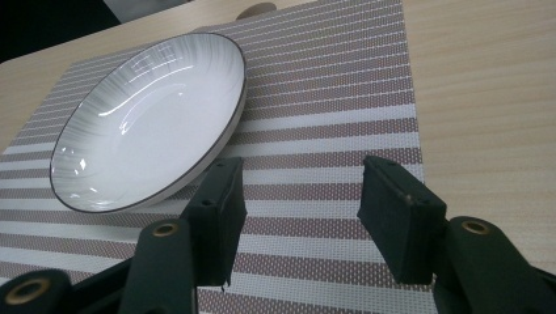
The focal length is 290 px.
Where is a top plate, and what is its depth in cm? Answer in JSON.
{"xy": [150, 127], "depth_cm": 26.5}
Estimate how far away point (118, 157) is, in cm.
25.7
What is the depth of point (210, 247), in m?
0.074
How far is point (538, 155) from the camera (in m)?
0.147
